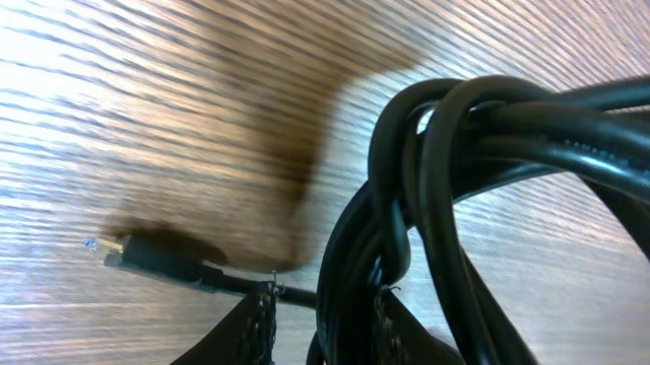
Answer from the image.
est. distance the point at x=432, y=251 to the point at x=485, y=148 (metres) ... 0.027
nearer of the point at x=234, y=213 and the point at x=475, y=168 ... point at x=475, y=168
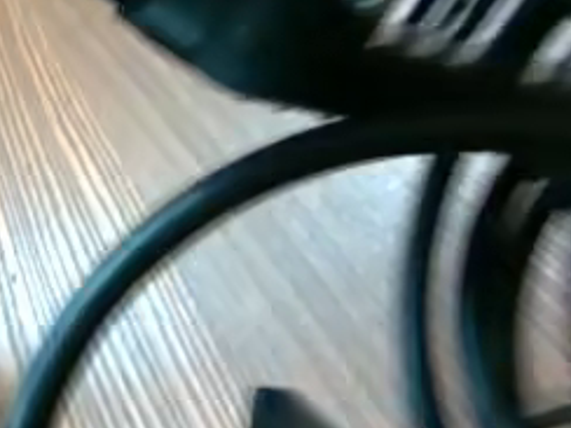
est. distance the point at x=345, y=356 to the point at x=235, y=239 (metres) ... 0.076
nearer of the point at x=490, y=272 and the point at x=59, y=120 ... point at x=490, y=272
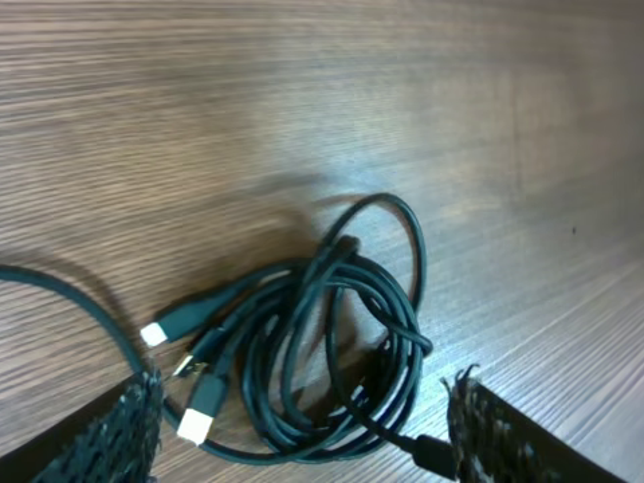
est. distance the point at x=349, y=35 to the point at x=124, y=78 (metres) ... 0.131
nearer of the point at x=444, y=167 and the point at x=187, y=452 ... point at x=187, y=452
